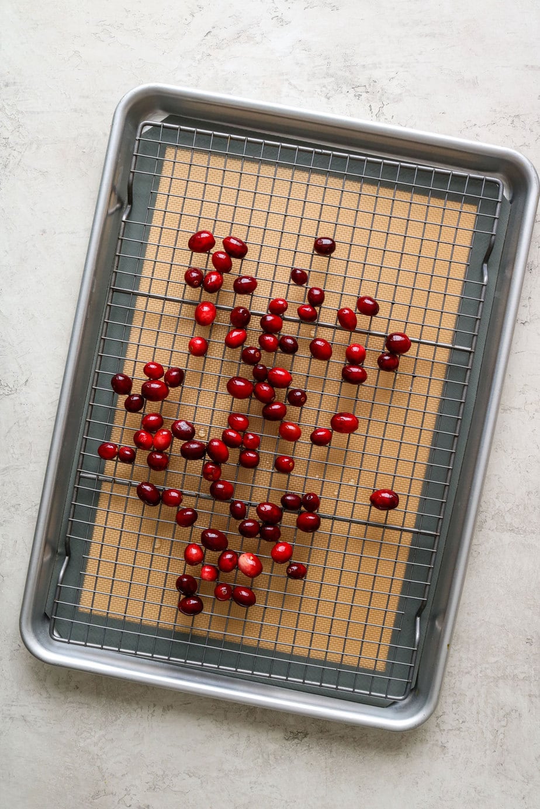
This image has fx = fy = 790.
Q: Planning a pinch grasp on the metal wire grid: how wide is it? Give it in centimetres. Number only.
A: 28.7
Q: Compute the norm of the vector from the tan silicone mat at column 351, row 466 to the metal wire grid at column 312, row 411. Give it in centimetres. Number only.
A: 5.3
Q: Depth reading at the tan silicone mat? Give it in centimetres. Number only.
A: 61.3
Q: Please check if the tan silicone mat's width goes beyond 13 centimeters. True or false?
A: true
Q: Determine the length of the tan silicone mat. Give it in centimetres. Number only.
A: 37.1
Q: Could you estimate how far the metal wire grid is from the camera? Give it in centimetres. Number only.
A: 61.2
